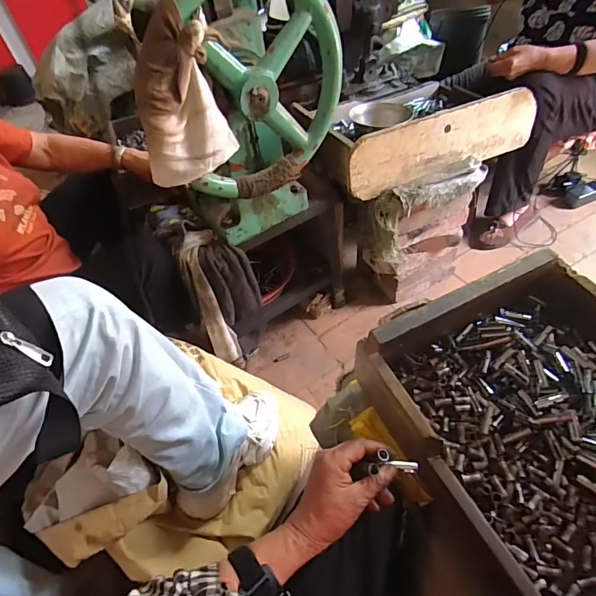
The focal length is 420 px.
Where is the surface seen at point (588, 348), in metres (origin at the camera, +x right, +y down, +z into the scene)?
(0.399, 0.069, 0.573)

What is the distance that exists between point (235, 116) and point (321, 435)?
528 mm

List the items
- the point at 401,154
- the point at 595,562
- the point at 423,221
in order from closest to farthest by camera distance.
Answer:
1. the point at 595,562
2. the point at 401,154
3. the point at 423,221

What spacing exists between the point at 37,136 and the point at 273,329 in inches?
29.17

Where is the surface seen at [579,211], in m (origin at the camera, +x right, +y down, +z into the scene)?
(0.945, -0.291, 1.413)

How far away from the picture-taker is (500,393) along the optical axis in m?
0.542

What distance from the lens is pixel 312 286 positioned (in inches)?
42.48

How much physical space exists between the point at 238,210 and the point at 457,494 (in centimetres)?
63.4

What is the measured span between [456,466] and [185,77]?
0.624 meters

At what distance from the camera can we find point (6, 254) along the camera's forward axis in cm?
77.7

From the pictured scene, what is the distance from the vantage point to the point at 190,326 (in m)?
1.050

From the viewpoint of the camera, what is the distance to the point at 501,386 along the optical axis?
1.787 feet

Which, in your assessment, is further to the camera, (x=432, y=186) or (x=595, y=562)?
(x=432, y=186)

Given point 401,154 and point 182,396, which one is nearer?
point 182,396

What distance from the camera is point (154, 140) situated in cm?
63.6

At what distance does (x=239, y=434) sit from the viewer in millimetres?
690

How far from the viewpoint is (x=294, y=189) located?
2.983 ft

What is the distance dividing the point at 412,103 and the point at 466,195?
368 millimetres

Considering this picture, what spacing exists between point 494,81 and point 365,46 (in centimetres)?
36.7

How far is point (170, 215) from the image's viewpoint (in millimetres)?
961

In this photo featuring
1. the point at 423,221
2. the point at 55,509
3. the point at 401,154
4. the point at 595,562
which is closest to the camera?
the point at 595,562

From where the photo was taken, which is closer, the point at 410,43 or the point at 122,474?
the point at 122,474

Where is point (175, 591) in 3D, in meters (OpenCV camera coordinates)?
(-0.107, 0.254, 0.354)
